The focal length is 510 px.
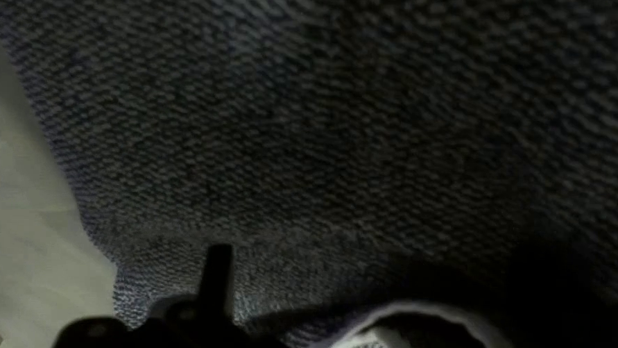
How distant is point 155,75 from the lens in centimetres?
14.5

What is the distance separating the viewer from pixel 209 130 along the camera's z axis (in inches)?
6.05

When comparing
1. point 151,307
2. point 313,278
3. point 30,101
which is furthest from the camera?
point 151,307

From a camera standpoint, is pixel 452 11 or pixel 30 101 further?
pixel 30 101

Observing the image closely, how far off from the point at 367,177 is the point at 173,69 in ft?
0.206

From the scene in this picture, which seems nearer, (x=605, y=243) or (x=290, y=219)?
(x=605, y=243)

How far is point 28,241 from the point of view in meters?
0.292

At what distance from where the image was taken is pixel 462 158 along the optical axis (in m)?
0.136

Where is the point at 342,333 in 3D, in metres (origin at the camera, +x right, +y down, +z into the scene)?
(0.013, 0.061, 0.191)

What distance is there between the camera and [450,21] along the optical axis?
111 millimetres

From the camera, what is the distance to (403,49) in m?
0.118

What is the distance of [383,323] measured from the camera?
0.611 feet

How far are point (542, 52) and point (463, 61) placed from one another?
0.016 meters

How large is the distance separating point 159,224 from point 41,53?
2.72 inches

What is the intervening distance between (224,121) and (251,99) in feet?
0.045

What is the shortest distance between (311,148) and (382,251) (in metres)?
0.044

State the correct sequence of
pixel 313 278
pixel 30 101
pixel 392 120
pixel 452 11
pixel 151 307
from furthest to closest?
1. pixel 151 307
2. pixel 313 278
3. pixel 30 101
4. pixel 392 120
5. pixel 452 11

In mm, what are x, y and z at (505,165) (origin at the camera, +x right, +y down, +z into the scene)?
(50, -2, 133)

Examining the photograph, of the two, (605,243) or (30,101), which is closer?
(605,243)

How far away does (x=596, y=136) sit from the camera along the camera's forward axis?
0.116 m

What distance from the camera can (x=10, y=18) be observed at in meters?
0.144

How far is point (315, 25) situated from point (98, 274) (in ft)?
0.794

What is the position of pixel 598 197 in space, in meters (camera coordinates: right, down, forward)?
(0.068, 0.006, 0.124)
